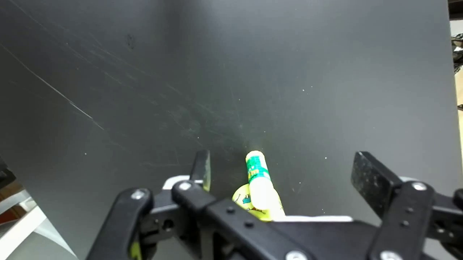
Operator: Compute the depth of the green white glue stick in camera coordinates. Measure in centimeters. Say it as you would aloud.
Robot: thirty-three centimetres
